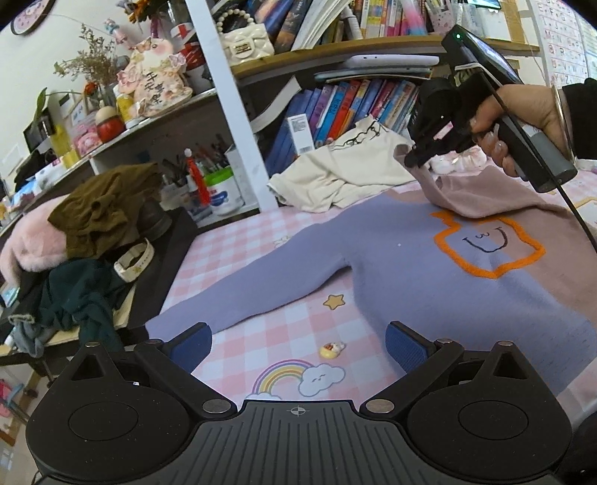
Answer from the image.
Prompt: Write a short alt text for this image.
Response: Clothes lie spread across a checked table beside cluttered shelves while a hand holds a black gripper device.

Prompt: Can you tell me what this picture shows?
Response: It shows a wide-angle view from a black gripper over a table with a sweater and other clothes, with shelves of books and ornaments behind and a person's hand holding another black device on the right.

Prompt: depth from camera for the spot at (169,47)
Report lengths in centimetres.
Response: 41 cm

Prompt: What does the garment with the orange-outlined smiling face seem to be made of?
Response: It seems to be made of a soft knitted fabric.

